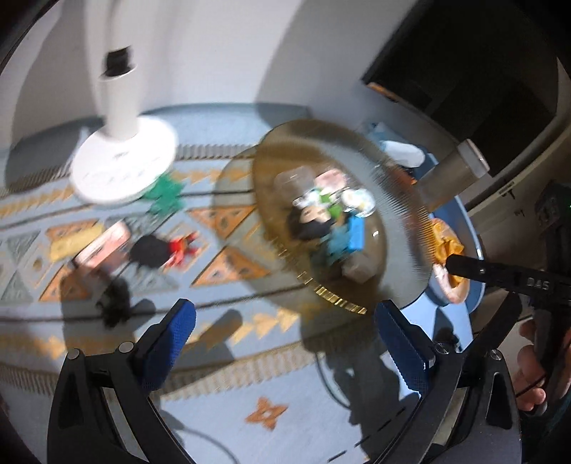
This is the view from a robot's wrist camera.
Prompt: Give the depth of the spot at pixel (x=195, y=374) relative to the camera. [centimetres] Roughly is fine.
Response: 17 cm

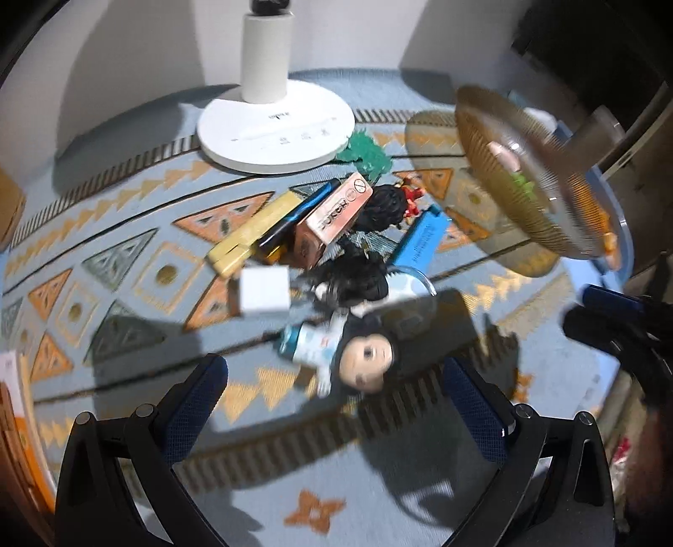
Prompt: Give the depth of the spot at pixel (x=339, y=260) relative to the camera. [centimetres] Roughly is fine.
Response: 16 cm

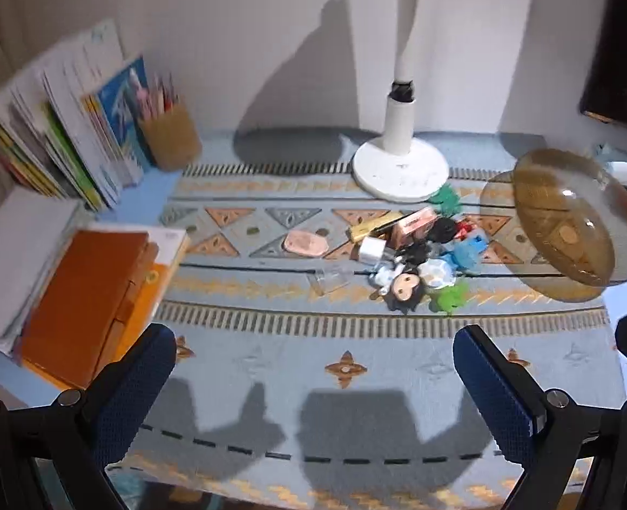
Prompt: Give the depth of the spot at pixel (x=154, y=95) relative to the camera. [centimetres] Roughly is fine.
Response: 46 cm

